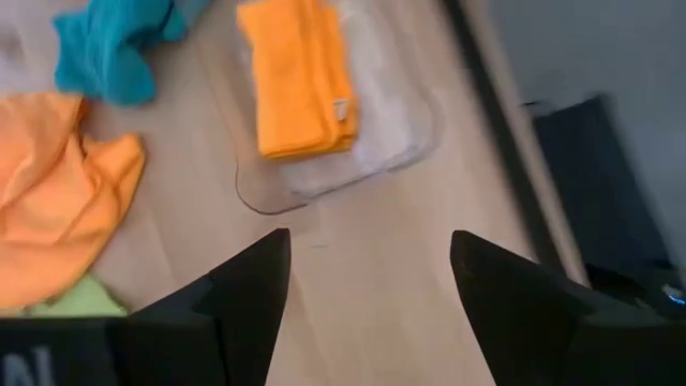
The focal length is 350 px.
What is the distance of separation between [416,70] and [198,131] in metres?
0.248

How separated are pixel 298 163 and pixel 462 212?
17.7 cm

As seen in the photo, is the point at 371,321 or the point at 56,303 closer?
the point at 371,321

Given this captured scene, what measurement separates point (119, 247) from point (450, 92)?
16.20 inches

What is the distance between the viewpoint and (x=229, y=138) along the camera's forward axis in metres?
0.390

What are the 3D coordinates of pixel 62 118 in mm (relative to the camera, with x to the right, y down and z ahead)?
(-312, -85, 388)

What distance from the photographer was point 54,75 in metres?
0.423

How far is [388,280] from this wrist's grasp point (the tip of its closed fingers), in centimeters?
26.6

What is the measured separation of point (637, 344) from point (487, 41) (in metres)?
0.346

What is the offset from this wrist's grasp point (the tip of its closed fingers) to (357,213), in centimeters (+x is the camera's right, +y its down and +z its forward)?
(0.7, 0.2, 25.8)

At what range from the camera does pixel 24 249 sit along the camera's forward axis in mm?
421

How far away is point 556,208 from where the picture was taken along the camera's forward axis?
0.325 metres

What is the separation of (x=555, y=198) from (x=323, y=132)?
0.744ft

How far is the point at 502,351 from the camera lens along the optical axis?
0.269 ft

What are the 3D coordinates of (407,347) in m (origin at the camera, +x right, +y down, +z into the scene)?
(0.069, 0.158, 0.359)

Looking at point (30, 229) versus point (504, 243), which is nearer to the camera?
point (504, 243)

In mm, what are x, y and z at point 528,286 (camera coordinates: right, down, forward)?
(39, 19, 73)

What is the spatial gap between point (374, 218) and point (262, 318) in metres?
0.283

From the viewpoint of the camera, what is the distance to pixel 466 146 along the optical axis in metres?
0.349

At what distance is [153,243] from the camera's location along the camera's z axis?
404 mm

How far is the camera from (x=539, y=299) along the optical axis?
69 mm

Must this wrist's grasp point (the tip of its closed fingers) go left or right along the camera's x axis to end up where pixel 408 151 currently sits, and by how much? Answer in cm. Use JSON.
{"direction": "right", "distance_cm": 5.9}

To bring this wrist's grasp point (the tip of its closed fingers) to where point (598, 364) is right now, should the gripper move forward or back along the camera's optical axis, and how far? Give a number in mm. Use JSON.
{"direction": "back", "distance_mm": 53}

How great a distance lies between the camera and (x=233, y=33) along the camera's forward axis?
0.389 m
